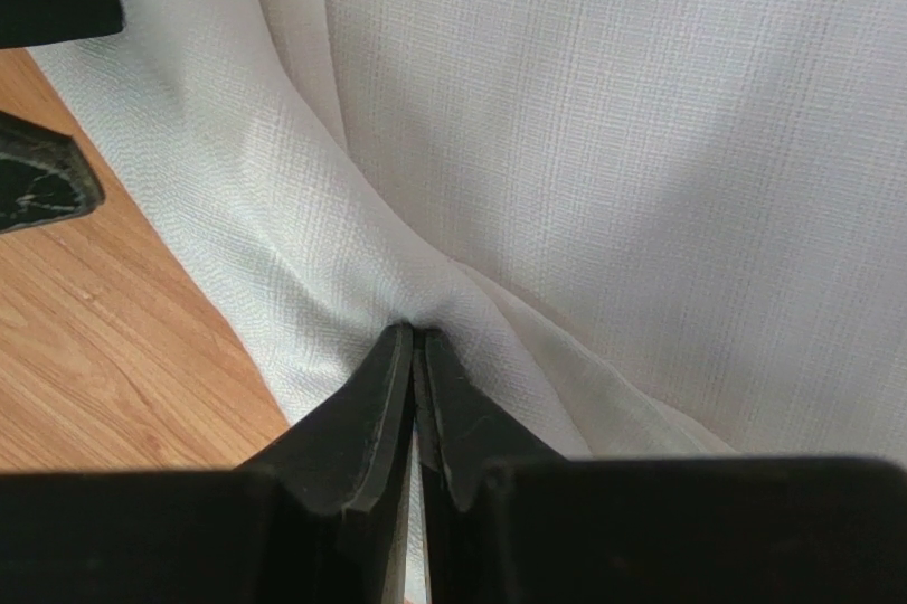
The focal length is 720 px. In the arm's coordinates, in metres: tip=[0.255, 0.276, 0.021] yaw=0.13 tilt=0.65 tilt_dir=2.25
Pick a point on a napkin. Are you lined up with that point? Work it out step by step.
Napkin: pixel (723, 113)
Going straight down, the gripper lands at: (435, 324)
Offset right in the image ≈ 0.053 m
Offset up in the image ≈ 0.049 m
Image right, in the arm's axes = (cos(yaw), sin(yaw)) = (cos(0.13), sin(0.13)) = (0.992, 0.130)
Image up, in the arm's axes = (-sin(yaw), cos(yaw)) = (-0.130, 0.992)
Move = offset right × image right + offset up × image up = 0.053 × (0.992, 0.130) + 0.049 × (-0.130, 0.992) = (0.046, 0.055) m
Goal = tip + move = (0.255, 0.276) + (0.046, 0.055) = (0.301, 0.331) m
Length of the move = √(0.046² + 0.055²) = 0.072 m
Lined up (within 0.02 m)? 0.072 ≥ 0.02, so no
